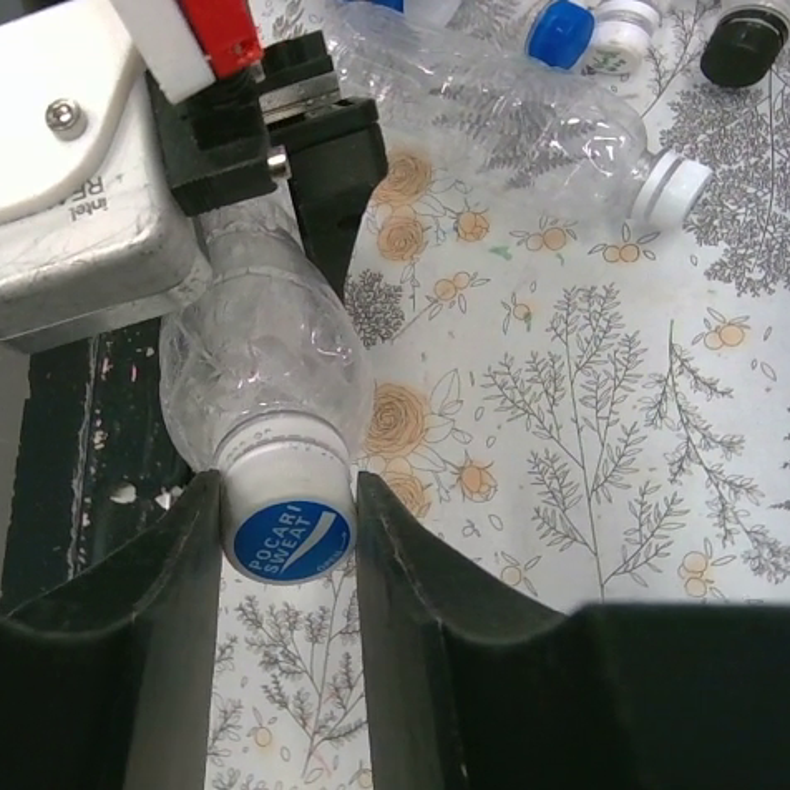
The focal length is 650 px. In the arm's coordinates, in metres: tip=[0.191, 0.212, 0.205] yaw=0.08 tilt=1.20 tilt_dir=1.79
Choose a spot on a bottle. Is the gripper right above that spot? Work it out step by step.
Bottle: at (268, 372)
Where the gripper would land: (293, 489)
Error right in the image ≈ -0.007 m
Error up in the image ≈ 0.029 m
Image right, in the arm's axes = (cos(yaw), sin(yaw)) = (cos(0.08), sin(0.08)) = (0.997, 0.080)
Image up, in the arm's axes = (-sin(yaw), cos(yaw)) = (-0.080, 0.997)
Move = error right · image right + error up · image up = -0.007 · (0.997, 0.080) + 0.029 · (-0.080, 0.997) = (-0.009, 0.028) m
New position = tip + move = (0.191, 0.212) + (-0.009, 0.028) = (0.182, 0.240) m
Length of the move = √((-0.009)² + 0.028²) = 0.029 m
Lined up (within 0.02 m)? 0.029 ≥ 0.02, so no
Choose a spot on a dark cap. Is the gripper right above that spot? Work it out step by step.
Dark cap: at (747, 42)
Where the gripper would land: (293, 489)
Error right in the image ≈ 0.164 m
Error up in the image ≈ 0.217 m
Image right, in the arm's axes = (cos(yaw), sin(yaw)) = (cos(0.08), sin(0.08)) = (0.997, 0.080)
Image up, in the arm's axes = (-sin(yaw), cos(yaw)) = (-0.080, 0.997)
Move = error right · image right + error up · image up = 0.164 · (0.997, 0.080) + 0.217 · (-0.080, 0.997) = (0.146, 0.229) m
New position = tip + move = (0.191, 0.212) + (0.146, 0.229) = (0.337, 0.441) m
Length of the move = √(0.146² + 0.229²) = 0.272 m
Lined up (within 0.02 m)? 0.272 ≥ 0.02, so no
